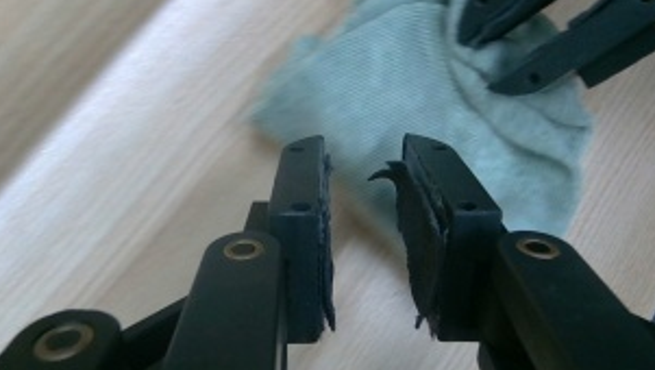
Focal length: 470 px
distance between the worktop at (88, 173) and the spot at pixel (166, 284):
0.035 m
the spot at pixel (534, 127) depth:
0.118 m
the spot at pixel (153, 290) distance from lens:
0.120 m
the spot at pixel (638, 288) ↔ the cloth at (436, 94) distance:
0.095 m
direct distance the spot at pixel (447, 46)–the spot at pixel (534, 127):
0.030 m
